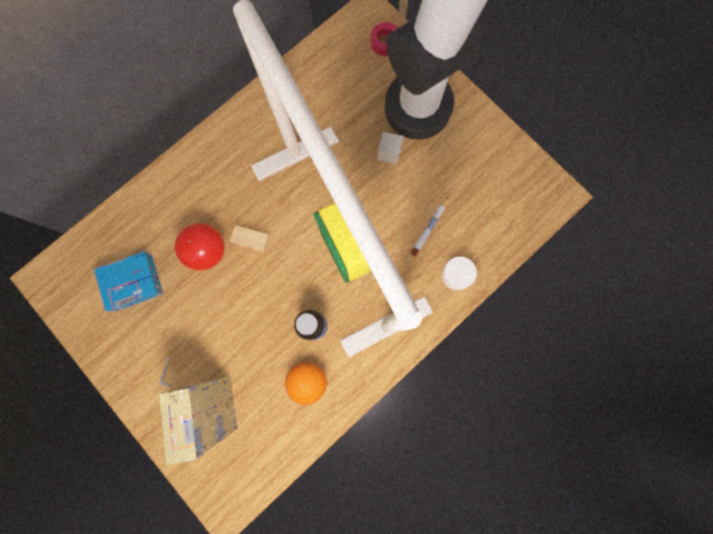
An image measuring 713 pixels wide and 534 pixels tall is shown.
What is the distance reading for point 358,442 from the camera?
129.7 centimetres

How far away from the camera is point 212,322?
2.386 ft

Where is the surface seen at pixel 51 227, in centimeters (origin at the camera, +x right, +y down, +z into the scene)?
(-76.1, -9.9, 107.0)

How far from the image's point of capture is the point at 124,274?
713mm

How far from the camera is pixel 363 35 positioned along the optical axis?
812 millimetres

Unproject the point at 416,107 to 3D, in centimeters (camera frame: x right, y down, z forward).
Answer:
(10.0, -26.7, 71.5)

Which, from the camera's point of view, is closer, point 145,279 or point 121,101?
point 145,279

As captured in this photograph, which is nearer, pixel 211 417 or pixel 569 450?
pixel 211 417

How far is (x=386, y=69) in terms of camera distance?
2.625ft

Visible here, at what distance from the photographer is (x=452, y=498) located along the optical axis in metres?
1.268

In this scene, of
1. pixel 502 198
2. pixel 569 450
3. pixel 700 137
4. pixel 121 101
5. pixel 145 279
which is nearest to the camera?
pixel 145 279

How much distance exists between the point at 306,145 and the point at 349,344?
39.2cm

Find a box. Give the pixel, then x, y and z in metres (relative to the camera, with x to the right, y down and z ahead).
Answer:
(128, 282), at (-0.378, 0.025, 0.711)

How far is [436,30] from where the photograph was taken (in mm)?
527

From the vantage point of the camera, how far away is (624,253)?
1382 mm

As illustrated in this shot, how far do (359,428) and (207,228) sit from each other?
0.862 meters

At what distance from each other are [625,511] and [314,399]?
116.3cm

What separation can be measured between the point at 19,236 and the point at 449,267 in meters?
1.452

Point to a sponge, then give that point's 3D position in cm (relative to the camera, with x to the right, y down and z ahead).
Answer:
[341, 243], at (-1.4, -2.3, 40.6)
